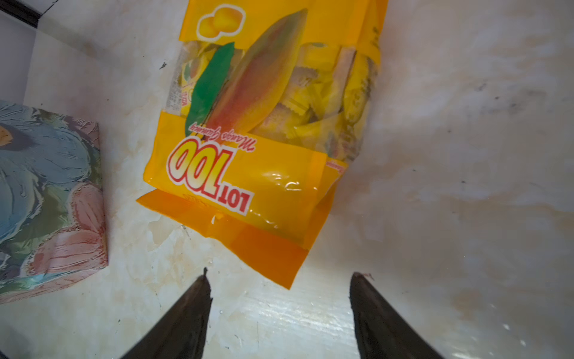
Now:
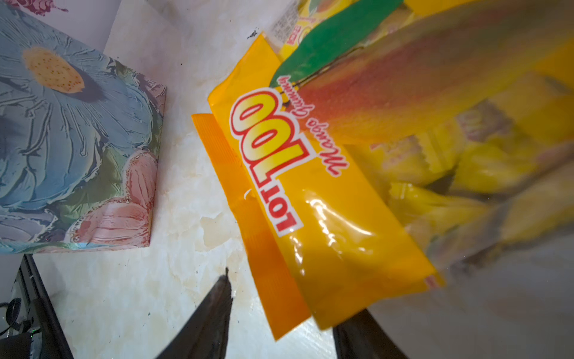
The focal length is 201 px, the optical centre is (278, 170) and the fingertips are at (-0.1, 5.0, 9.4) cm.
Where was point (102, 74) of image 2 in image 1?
[27, 123]
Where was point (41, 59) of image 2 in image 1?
out of view
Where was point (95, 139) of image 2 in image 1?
[33, 181]
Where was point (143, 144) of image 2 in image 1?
[83, 177]
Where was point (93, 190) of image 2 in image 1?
[40, 225]
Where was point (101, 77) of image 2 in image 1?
[28, 126]
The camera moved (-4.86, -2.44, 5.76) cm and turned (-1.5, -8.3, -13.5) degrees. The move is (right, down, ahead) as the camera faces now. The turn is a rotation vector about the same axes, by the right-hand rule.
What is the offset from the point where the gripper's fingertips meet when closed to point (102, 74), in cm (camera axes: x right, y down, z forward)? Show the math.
Match in image 1: (27, 123)
Lens distortion: small
Without the rotation = (27, 123) rotated by (1.5, 8.3, 13.5) degrees = (104, 78)
Shift in y = 78 − 74 = 4 px, too small to triangulate
Estimated depth ≈ 20.7 cm
Right of the camera ≈ -18.2 cm
Down from the camera ≈ -9.3 cm
From the fingertips = (right, down, depth) − fingertips = (-18.2, -9.3, 20.7) − (-0.1, 5.0, 9.4) = (-18.1, -14.3, 11.3) cm
Between the fingers? no
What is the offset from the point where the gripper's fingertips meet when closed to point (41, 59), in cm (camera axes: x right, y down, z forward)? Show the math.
Match in image 1: out of view, so can't triangulate
Estimated depth ≈ 16.0 cm
Right of the camera ≈ -19.0 cm
Down from the camera ≈ -8.2 cm
From the fingertips = (right, down, depth) − fingertips = (-19.0, -8.2, 16.0) − (-0.1, 5.0, 9.4) = (-18.9, -13.2, 6.6) cm
Between the fingers? no
